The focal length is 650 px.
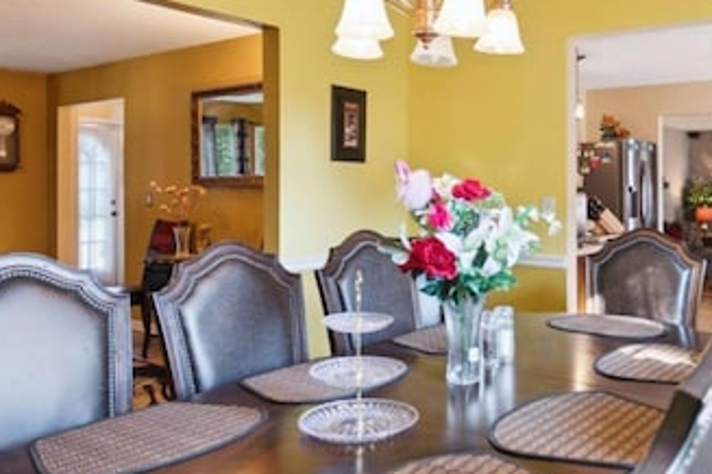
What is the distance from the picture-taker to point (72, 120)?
6.86 metres

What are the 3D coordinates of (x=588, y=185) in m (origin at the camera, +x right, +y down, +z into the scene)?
(2.41, -0.53, 6.35)

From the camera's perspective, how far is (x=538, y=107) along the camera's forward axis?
134 inches

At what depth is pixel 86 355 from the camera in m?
1.72

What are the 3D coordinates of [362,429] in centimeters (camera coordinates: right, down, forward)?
(2, 39, 137)

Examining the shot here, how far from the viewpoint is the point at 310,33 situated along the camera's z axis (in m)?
3.54

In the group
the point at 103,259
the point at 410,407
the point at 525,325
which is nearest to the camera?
the point at 410,407

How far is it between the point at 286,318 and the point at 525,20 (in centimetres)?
225

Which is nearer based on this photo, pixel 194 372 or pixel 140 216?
pixel 194 372

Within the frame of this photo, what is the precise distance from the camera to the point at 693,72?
232 inches

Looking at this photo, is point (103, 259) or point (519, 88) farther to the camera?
point (103, 259)

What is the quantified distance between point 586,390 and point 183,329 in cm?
108

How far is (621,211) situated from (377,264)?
14.7ft

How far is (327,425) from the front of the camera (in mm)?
1416

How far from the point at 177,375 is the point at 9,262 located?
1.59ft

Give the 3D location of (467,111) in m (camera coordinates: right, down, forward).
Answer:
(0.66, -0.74, 3.74)

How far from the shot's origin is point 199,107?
531 centimetres

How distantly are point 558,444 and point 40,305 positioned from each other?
1.21 meters

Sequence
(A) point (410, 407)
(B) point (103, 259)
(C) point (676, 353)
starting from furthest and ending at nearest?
1. (B) point (103, 259)
2. (C) point (676, 353)
3. (A) point (410, 407)

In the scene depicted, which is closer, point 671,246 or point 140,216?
point 671,246

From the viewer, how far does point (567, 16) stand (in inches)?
128

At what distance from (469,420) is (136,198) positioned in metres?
5.15

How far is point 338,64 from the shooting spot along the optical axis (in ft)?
12.0
